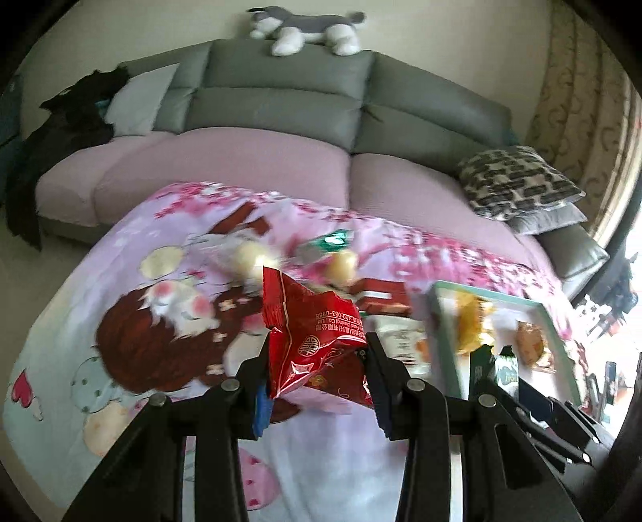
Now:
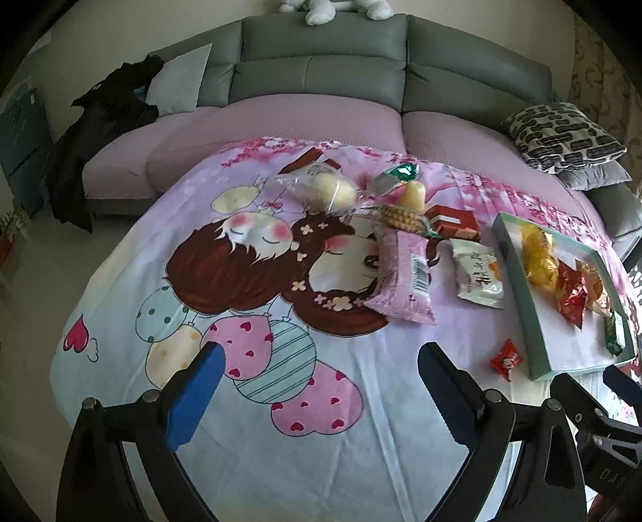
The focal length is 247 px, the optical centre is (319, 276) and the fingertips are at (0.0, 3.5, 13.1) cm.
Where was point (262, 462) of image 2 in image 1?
out of view
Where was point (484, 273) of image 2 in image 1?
[410, 355]
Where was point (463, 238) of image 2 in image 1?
[391, 313]
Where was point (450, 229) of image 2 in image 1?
[377, 306]
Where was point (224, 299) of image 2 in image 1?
[147, 379]
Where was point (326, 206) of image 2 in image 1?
[245, 281]
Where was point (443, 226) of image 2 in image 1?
[369, 303]
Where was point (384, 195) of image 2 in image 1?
[313, 263]
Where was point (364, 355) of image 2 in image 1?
[277, 442]
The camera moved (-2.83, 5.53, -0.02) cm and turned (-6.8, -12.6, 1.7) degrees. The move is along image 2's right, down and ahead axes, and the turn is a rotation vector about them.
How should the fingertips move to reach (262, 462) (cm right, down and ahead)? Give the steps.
Match in image 1: out of view, so can't triangulate
Depth ≈ 13.6 cm
Right of the camera ≈ -4.1 cm
Down from the camera ≈ 13.3 cm
Offset = (right, down, depth) − fingertips = (-4.1, 13.3, 13.6) − (0.0, 3.5, 13.1) = (-4.1, 9.8, 0.5) cm
Between the fingers? no
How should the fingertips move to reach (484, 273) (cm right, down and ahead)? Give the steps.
Match in image 1: (410, 355)
Lens distortion: too large to triangulate
Depth ≈ 22.2 cm
Right of the camera ≈ 17.6 cm
Down from the camera ≈ -0.3 cm
Offset = (right, down, depth) − fingertips = (17.6, -0.3, 22.2) − (0.0, 3.5, 13.1) = (17.6, -3.8, 9.1) cm
Between the fingers? no
